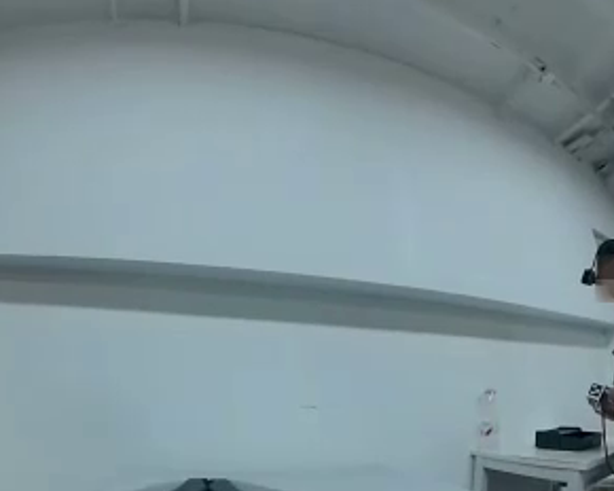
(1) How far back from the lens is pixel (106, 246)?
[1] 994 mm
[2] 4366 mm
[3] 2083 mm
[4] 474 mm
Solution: 1
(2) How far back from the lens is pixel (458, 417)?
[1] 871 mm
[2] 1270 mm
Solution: 2
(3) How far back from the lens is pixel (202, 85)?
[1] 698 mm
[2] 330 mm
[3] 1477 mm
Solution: 3
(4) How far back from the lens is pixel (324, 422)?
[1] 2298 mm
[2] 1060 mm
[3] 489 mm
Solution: 2
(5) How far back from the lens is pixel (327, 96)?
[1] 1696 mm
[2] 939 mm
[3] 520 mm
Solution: 1
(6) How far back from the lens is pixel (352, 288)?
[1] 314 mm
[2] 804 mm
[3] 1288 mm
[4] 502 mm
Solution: 3
